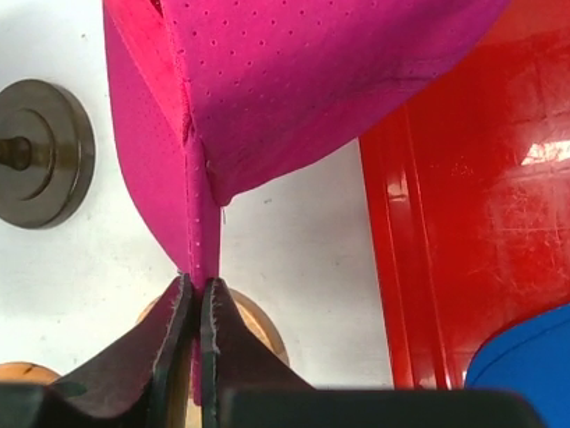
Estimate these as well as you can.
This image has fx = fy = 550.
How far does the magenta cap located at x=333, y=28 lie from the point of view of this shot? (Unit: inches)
Approximately 5.3 inches.
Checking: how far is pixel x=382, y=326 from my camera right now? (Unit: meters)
0.430 meters or so.
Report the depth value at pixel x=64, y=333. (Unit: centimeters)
54.8 centimeters or so.
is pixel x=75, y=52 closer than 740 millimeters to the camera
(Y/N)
Y
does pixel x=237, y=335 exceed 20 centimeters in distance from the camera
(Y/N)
N
